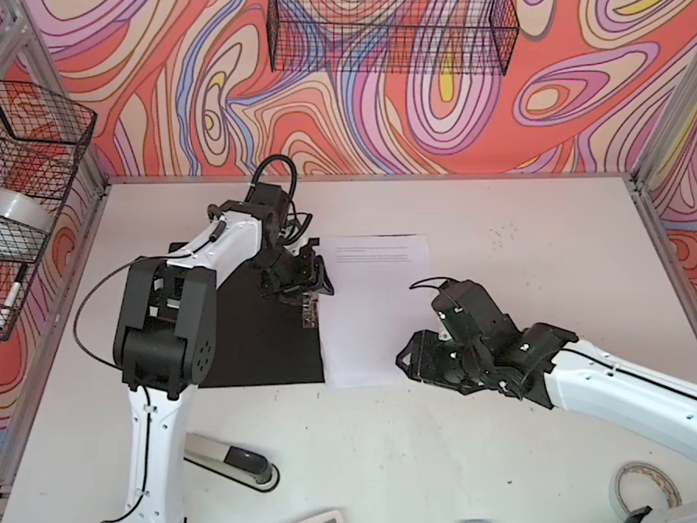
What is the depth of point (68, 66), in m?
1.050
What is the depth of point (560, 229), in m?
1.153
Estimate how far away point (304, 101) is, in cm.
114.0
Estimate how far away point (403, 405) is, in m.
0.913
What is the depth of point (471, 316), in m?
0.653
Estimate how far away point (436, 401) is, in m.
0.921
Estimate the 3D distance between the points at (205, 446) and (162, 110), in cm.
66.0
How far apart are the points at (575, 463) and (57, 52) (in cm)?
110.7
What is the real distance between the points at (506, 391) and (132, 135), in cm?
91.9
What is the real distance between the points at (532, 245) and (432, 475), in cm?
49.7
